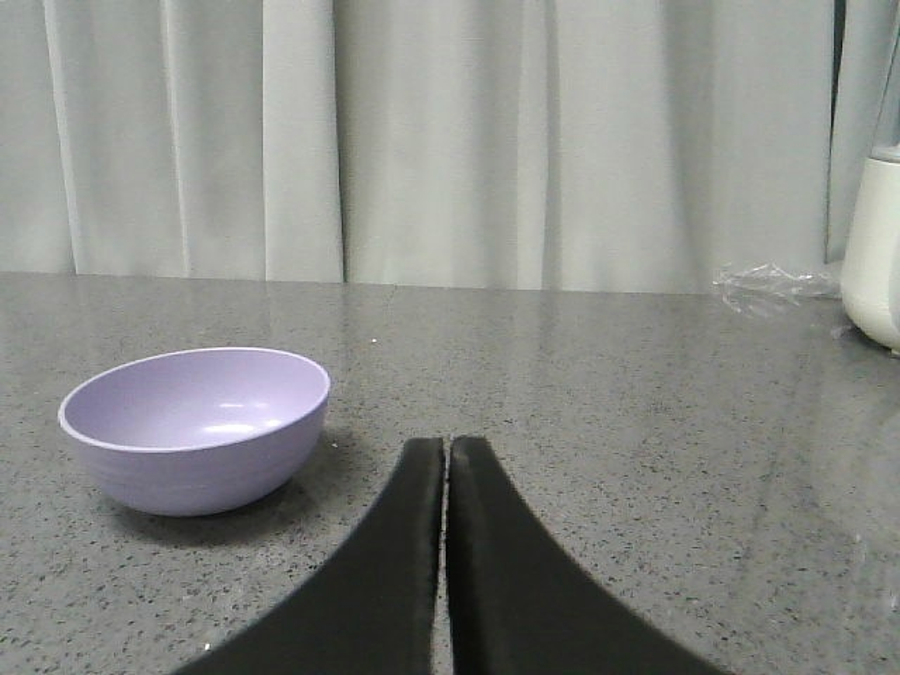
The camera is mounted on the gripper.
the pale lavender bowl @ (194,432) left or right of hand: left
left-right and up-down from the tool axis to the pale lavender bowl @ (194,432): 14.7 centimeters left; 14.1 centimeters down
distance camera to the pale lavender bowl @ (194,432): 41.3 centimeters
